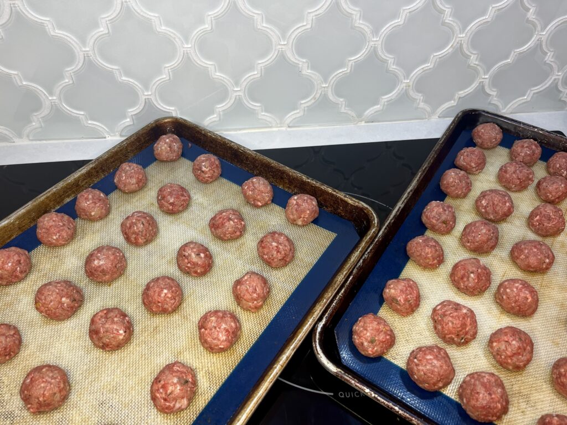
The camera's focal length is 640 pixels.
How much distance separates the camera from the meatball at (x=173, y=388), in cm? 48.1 centimetres
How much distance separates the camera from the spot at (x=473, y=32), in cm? 62.7 centimetres
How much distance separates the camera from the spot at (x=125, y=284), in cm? 55.6 centimetres
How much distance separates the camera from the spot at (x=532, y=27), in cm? 63.2 centimetres
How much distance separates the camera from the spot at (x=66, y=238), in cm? 57.1 centimetres
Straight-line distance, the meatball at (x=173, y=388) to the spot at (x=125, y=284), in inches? 4.6 inches
